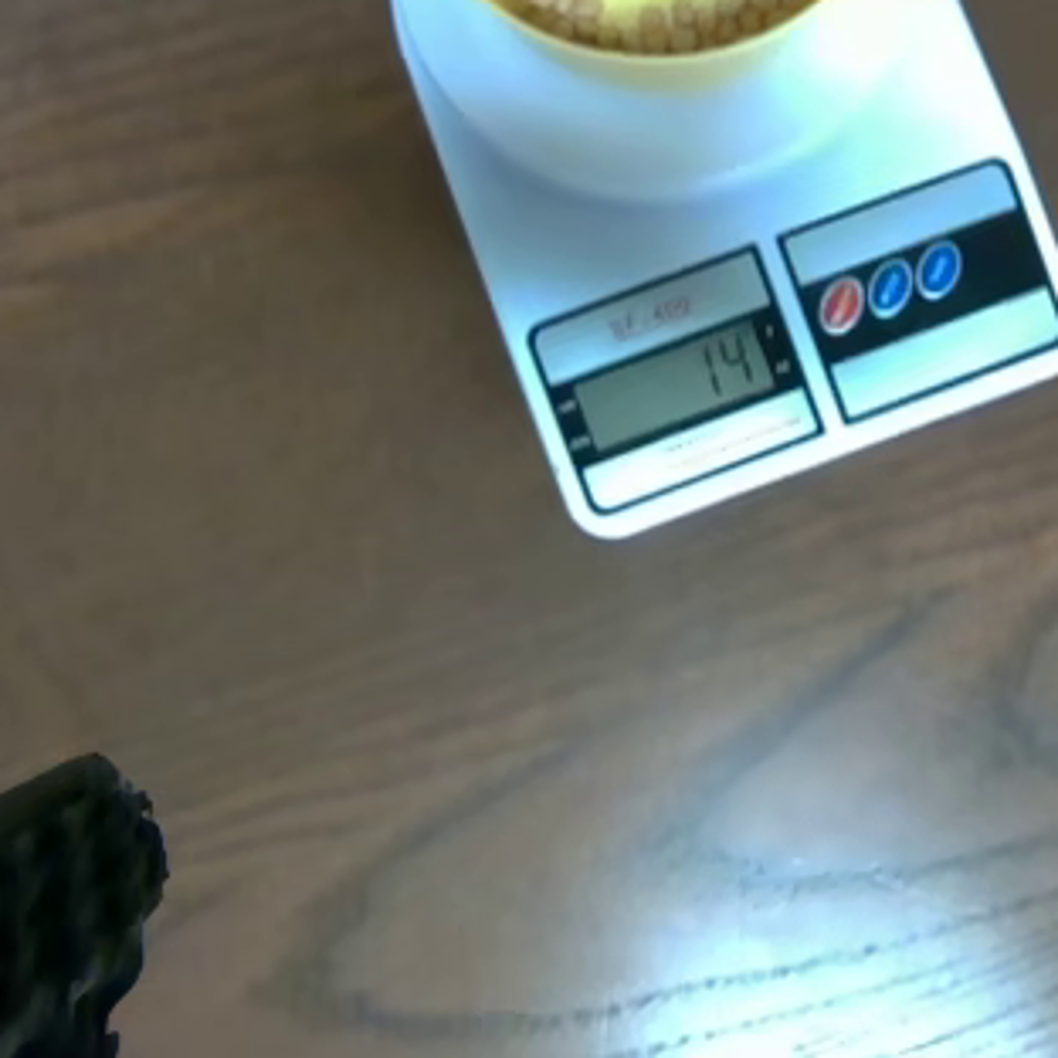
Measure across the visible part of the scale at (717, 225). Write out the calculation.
Real size ~ 15.1 cm
Opposite edges: (468, 233), (979, 51)
Size in pixels = sqrt((979 - 468)**2 + (233 - 51)**2) = 542 px
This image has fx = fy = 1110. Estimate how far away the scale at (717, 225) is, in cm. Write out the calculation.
Depth = focal length * real size / size in pixels = 1110 * 15.1 / 542 = 30.9 cm
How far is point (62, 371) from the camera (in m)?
0.325
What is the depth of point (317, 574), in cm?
31.8
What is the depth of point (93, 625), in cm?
31.7
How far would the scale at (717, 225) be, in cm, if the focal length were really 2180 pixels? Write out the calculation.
Depth = focal length * real size / size in pixels = 2180 * 15.1 / 542 = 60.7 cm
